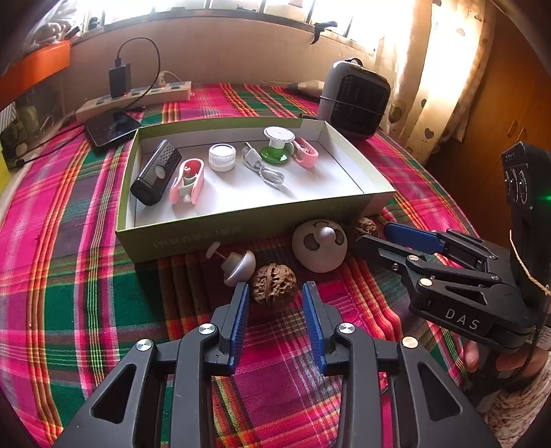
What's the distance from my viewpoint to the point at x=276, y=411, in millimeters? 90 mm
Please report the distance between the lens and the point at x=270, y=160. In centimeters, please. 22.2 cm
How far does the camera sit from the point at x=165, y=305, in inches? 4.6 in
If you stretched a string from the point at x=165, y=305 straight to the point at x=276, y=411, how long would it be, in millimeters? 94 mm
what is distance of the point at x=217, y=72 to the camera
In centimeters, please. 42.1 cm
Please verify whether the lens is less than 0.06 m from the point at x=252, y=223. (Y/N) N
